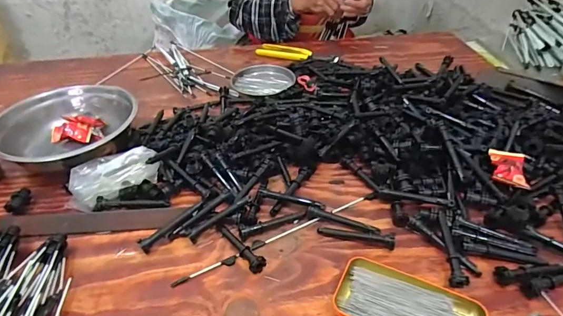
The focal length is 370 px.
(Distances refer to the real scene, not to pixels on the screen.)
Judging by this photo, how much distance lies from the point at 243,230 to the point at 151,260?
11.8cm

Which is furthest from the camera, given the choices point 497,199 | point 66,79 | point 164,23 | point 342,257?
point 164,23

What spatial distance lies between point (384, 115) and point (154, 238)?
16.40 inches

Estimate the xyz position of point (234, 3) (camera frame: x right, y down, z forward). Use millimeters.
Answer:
(-156, -515, 1214)

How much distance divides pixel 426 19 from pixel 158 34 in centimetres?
124.3

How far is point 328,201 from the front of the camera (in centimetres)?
52.5

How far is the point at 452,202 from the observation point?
493 millimetres

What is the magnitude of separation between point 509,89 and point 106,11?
1767 millimetres

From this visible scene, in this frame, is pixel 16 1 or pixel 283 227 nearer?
pixel 283 227

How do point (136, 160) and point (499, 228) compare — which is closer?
point (499, 228)

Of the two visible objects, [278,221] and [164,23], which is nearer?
[278,221]

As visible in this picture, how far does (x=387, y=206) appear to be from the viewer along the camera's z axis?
51.1 centimetres

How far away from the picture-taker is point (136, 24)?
181.3 centimetres

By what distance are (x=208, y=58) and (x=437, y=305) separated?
78.7 centimetres

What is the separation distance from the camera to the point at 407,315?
0.382 meters

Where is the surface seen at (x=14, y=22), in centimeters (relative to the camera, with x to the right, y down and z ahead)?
(-126.7, -64.5, 171.8)

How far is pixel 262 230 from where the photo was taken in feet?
1.571

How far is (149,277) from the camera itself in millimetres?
433

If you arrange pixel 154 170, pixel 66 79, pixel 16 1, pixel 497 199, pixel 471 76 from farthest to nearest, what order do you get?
1. pixel 16 1
2. pixel 66 79
3. pixel 471 76
4. pixel 154 170
5. pixel 497 199

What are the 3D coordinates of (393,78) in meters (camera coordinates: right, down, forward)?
(0.221, -0.156, 0.722)

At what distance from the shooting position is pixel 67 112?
2.190 feet

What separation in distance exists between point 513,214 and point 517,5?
98.7cm

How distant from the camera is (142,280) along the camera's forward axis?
430 millimetres
